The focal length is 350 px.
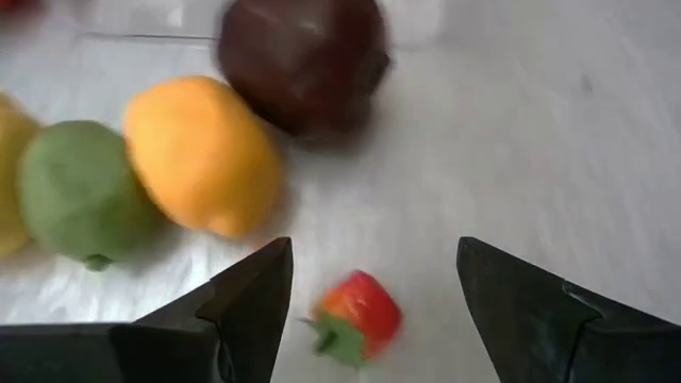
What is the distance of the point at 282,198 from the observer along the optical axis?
0.163 meters

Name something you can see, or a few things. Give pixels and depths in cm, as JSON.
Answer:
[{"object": "small strawberry", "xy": [354, 316], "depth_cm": 12.4}]

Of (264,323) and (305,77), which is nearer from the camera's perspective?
(264,323)

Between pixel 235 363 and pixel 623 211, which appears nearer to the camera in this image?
pixel 235 363

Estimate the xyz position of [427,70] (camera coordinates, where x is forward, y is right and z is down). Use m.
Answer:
(0.193, 0.047, -0.070)

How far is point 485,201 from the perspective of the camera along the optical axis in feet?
0.538

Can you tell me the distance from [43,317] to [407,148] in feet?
0.578

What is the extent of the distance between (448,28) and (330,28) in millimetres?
118

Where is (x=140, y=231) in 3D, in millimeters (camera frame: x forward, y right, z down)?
(138, -82, 15)

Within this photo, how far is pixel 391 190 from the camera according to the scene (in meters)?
0.165

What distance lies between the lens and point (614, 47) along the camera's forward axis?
0.663 feet

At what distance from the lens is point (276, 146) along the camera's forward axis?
6.82 inches

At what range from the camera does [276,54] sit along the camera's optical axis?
0.413 ft

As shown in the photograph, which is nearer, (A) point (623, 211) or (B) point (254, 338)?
(B) point (254, 338)

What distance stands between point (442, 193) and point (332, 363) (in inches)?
3.54

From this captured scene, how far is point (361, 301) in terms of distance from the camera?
0.126 metres

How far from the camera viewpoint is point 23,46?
0.642 feet

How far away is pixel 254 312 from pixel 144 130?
0.280 ft
